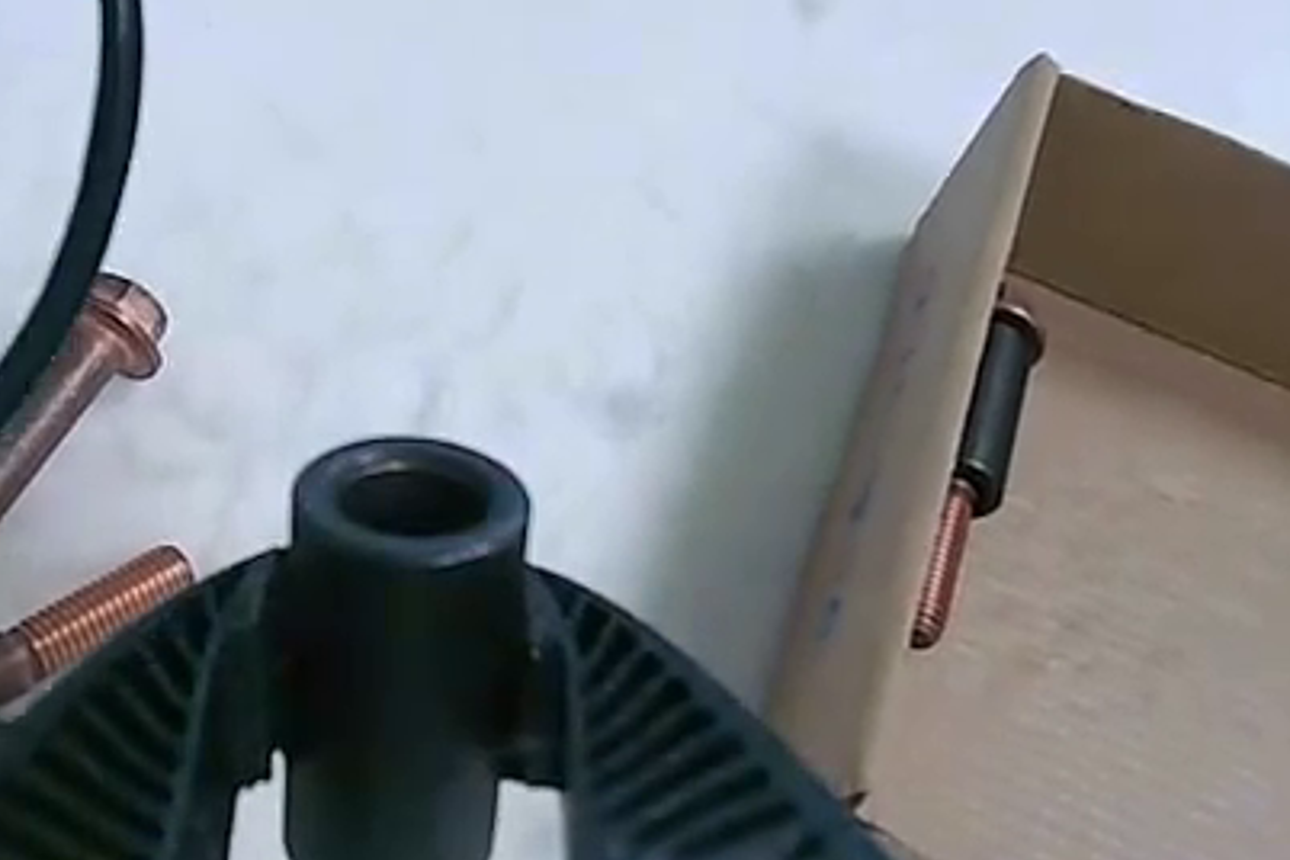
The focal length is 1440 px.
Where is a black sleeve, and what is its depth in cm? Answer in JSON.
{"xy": [409, 720], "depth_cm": 12.1}
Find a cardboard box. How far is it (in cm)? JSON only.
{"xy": [855, 527], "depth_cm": 24.0}
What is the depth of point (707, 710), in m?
0.109
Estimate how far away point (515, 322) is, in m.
0.280
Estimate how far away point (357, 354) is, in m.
0.269
